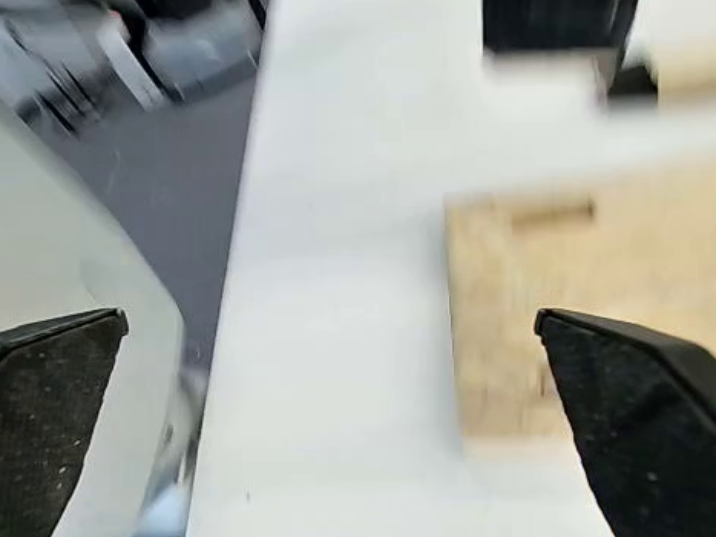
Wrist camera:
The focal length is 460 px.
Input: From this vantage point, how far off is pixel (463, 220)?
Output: 25.4 cm
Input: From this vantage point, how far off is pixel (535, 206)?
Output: 24.5 cm
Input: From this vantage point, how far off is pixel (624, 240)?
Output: 22.1 cm
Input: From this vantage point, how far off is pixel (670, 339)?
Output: 7.0 cm
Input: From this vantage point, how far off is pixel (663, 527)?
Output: 6.4 cm
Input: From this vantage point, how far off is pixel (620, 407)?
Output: 7.3 cm
